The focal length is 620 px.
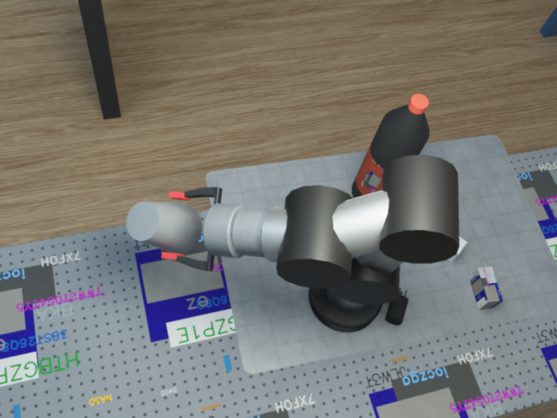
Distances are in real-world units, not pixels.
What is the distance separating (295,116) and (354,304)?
139.0cm

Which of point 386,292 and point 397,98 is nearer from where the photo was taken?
point 386,292

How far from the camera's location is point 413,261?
868 millimetres

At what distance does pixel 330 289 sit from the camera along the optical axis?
111.9cm

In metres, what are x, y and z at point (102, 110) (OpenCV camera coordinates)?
(-0.631, -0.352, 2.212)

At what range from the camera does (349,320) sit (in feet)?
3.695

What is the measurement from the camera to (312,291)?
1.145 meters

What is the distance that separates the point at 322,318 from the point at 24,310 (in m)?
0.532

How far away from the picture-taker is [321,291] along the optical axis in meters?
1.145

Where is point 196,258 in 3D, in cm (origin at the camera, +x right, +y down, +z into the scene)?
(-15.6, 9.5, 118.3)

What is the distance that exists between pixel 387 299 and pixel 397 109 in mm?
329

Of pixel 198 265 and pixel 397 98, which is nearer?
pixel 198 265

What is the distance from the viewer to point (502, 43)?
2.695 meters

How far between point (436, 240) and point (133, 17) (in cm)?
204.9

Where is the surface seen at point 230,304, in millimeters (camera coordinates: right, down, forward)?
(-89, 176, 1149)

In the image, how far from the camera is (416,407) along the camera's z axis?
3.620 feet

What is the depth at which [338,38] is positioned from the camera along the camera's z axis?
2.591 m

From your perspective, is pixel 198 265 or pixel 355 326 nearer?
pixel 198 265

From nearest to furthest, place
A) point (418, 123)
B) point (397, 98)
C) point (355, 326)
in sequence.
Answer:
point (418, 123) → point (355, 326) → point (397, 98)

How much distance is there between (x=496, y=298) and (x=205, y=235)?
59.1cm

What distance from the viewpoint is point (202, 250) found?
46.93 inches

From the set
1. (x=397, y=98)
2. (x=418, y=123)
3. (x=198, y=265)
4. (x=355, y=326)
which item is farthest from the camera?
(x=397, y=98)

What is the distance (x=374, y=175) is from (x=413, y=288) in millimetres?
234
